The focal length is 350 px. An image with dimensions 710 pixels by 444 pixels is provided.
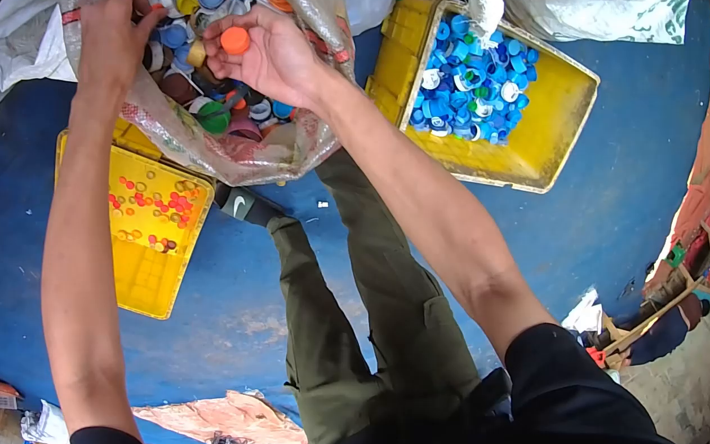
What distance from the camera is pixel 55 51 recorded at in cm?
30.6

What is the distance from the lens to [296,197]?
3.818 feet

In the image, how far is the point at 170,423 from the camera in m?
2.511

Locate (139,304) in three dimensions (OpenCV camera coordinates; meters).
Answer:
(-0.714, 0.290, 0.976)

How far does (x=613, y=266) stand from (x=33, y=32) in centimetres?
327.0

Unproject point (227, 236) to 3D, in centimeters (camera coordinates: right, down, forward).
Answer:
(-47.9, 5.7, 124.6)

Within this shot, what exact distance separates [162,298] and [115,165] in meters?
0.503

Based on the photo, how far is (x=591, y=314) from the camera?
2.314m

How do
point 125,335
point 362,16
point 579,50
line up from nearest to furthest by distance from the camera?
point 362,16 → point 579,50 → point 125,335

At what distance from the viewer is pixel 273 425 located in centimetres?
250.1

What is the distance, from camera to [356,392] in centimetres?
54.8

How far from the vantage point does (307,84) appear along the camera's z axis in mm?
320

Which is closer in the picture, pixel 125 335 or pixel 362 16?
pixel 362 16

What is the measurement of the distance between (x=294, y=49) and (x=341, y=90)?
0.061 m

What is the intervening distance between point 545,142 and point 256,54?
41.39 inches

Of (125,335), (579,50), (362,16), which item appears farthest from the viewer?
(125,335)

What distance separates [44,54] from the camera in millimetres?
285

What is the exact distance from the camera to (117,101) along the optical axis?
0.246m

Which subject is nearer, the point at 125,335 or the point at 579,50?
the point at 579,50

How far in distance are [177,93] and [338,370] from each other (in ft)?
1.729

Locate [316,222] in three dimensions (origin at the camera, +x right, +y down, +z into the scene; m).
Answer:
(-0.145, 0.002, 1.287)

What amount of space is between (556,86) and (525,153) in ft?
0.908
